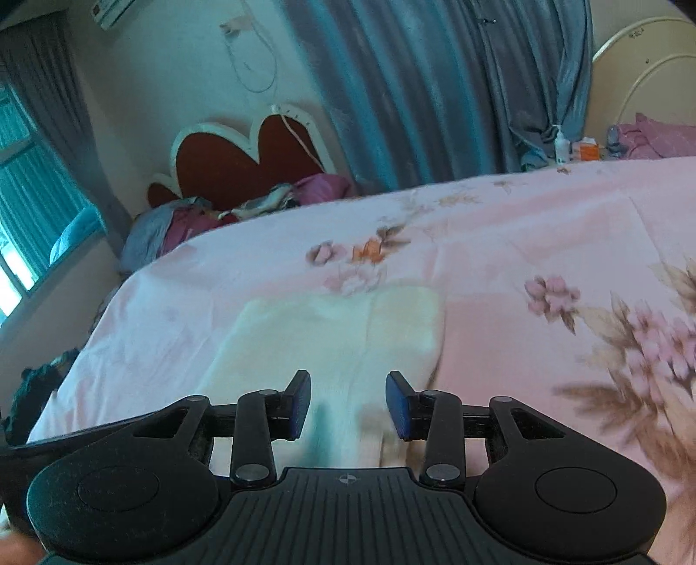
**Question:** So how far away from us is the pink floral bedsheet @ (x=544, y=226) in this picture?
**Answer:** 29.0cm

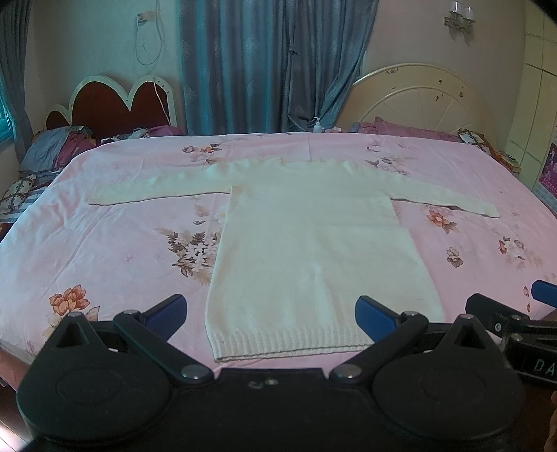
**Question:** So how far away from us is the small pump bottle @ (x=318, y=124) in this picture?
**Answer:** 172.0cm

